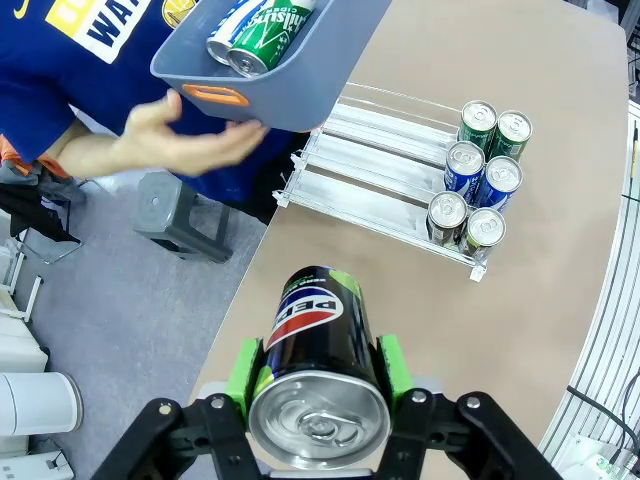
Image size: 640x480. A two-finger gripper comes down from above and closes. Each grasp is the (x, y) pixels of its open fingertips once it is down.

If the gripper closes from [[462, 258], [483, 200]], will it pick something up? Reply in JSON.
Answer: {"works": true}

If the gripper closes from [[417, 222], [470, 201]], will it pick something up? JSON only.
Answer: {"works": true}

